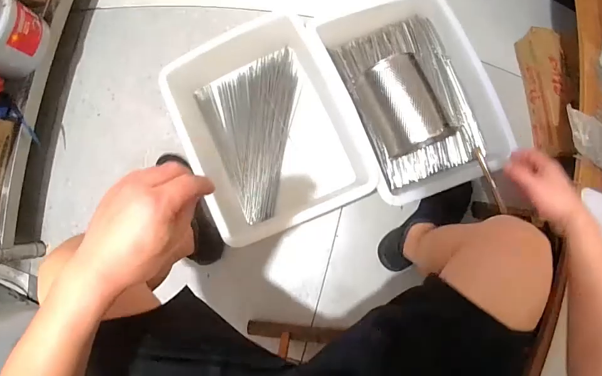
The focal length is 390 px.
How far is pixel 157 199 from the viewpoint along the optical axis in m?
0.28

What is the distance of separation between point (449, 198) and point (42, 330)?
0.77 metres

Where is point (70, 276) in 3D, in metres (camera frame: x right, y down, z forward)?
(-0.180, 0.064, 0.258)

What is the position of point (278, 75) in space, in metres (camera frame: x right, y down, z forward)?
(-0.044, -0.257, 0.856)

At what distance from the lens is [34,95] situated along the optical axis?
738 millimetres

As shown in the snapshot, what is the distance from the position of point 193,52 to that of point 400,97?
426 millimetres

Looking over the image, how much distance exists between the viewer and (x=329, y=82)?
0.74 meters

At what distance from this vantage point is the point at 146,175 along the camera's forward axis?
0.31 m

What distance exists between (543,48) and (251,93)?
692 millimetres

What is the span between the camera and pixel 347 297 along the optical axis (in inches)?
32.37

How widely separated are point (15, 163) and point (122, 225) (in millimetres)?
696

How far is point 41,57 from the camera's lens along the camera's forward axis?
732 mm

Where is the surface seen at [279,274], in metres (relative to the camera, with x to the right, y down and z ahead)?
(-0.046, 0.191, 0.833)

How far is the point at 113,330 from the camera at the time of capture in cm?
36.6

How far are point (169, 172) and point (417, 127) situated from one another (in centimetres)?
51.2

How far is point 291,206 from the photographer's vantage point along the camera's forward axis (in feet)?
2.70

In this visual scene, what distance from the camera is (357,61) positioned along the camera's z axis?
0.83m
